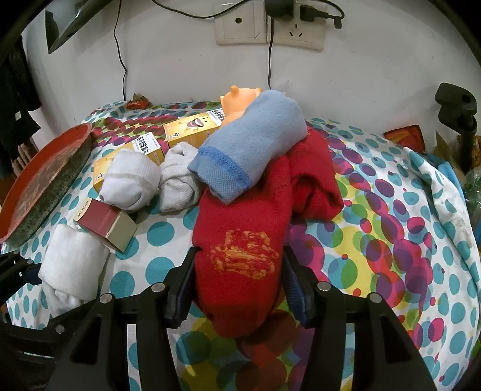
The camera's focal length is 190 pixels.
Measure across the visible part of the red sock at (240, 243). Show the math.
Physical size ~ 5.2 cm
Edge pixels: (192, 236), (282, 250)
Apparent size = sqrt((282 - 192)**2 + (250 - 236)**2) = 91 px
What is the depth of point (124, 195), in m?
0.115
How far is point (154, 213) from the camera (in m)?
0.159
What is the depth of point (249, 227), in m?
0.096
